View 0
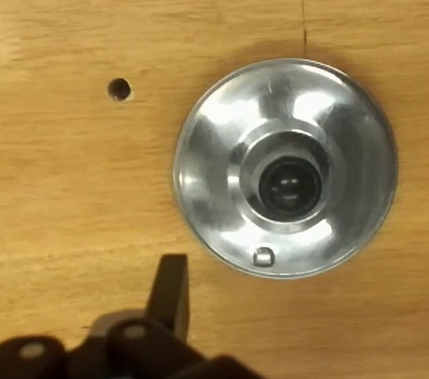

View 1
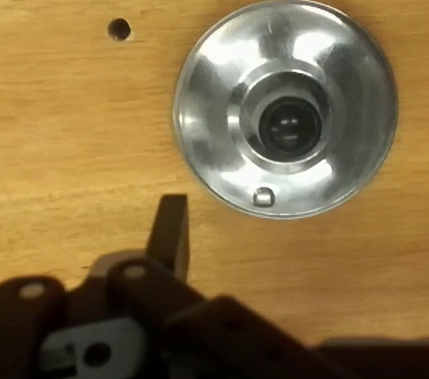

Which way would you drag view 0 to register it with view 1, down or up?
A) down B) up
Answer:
B) up
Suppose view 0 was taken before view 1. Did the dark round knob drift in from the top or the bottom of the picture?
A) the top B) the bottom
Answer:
B) the bottom
